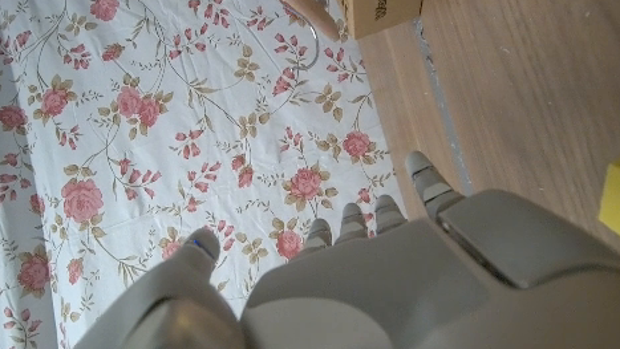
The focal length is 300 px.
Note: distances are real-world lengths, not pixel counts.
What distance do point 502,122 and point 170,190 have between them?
0.556 m

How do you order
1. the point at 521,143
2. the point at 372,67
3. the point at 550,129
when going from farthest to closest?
1. the point at 372,67
2. the point at 521,143
3. the point at 550,129

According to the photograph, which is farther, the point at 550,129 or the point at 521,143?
the point at 521,143

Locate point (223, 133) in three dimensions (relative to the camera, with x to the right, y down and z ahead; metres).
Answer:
(-0.172, -0.076, 0.581)

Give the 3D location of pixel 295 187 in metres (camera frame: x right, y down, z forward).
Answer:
(-0.028, 0.023, 0.565)

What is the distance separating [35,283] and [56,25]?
498 mm

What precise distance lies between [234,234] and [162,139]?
22.8cm

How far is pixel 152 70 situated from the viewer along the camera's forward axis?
23.60 inches

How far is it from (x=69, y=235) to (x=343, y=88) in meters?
0.600

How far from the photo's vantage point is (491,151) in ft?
0.759

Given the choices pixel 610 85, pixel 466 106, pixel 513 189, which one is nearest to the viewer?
pixel 610 85

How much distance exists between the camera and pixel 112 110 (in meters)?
0.597

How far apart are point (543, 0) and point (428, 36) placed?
13.5cm

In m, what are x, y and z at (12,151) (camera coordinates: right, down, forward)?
(-0.631, -0.044, 0.614)

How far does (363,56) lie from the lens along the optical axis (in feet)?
1.810

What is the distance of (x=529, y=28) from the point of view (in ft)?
0.534

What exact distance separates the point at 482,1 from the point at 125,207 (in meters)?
0.637

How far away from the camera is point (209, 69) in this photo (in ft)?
1.940

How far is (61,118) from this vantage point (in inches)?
23.61

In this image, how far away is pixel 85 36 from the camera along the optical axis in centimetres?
61.4

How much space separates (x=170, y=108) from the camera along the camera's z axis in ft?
1.940

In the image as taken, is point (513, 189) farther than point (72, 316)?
No
